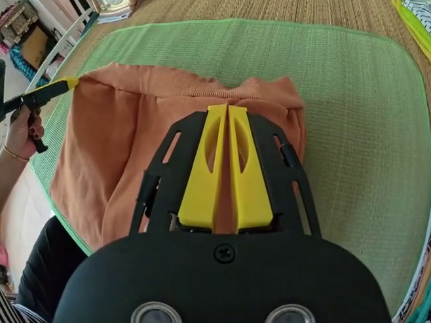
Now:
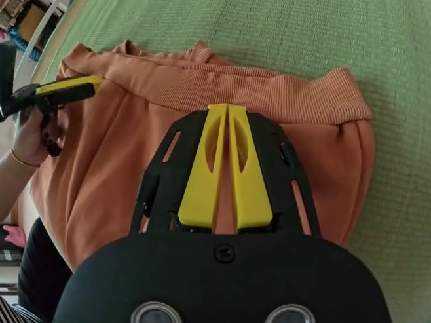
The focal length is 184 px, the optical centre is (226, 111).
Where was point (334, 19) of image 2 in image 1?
[292, 64]
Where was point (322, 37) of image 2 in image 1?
[284, 75]
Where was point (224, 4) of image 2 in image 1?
[225, 55]
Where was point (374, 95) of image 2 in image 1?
[314, 105]
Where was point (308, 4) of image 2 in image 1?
[277, 55]
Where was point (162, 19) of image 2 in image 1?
[181, 62]
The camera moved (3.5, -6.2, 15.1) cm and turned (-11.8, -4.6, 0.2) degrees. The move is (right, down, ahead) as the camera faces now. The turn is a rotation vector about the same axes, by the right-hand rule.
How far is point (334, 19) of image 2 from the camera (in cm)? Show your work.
Same point in image 1: (292, 64)
Lens distortion: too large to triangulate
Depth by eye ~ 20.7 cm
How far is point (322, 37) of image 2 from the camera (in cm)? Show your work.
Same point in image 1: (284, 75)
Lens distortion: too large to triangulate
Depth by eye ~ 20.6 cm
